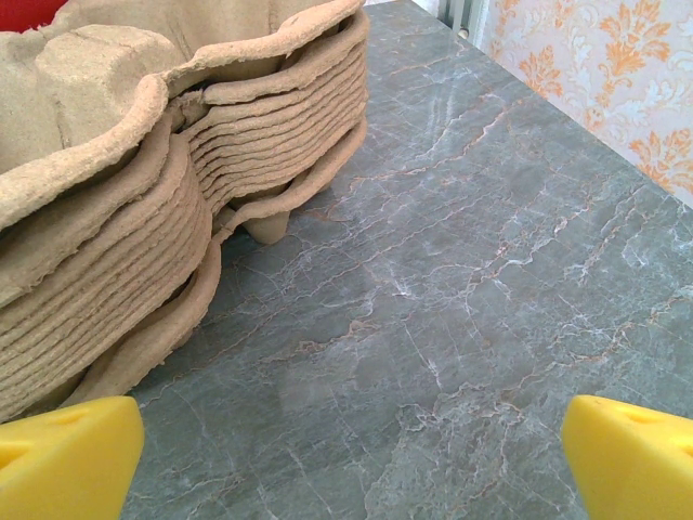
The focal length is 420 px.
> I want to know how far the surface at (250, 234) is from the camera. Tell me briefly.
The camera is 21.3 cm from the surface at (250, 234).
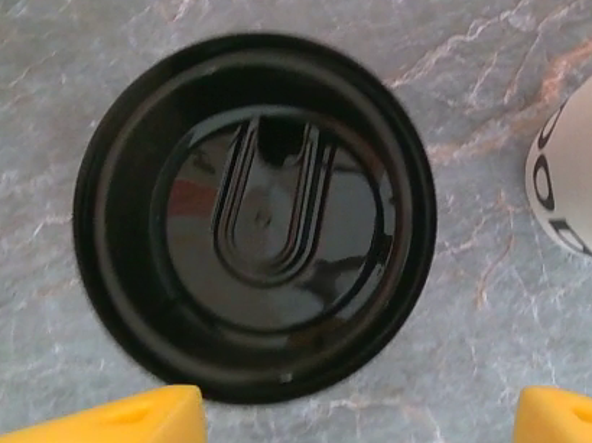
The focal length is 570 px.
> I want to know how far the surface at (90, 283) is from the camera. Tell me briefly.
The camera is 14.6 cm from the surface at (90, 283).
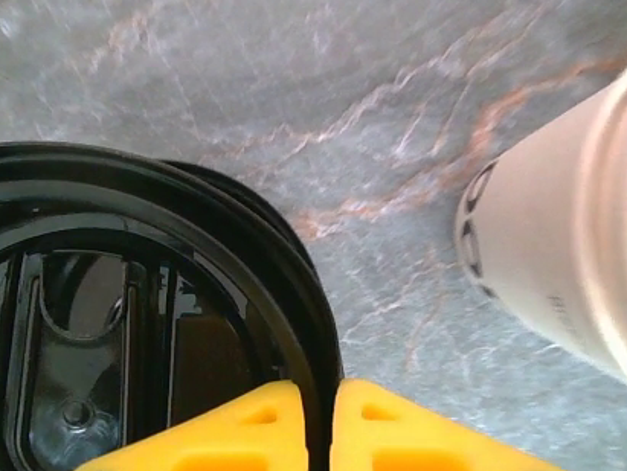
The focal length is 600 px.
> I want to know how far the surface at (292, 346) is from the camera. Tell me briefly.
The camera is 9.6 cm from the surface at (292, 346).
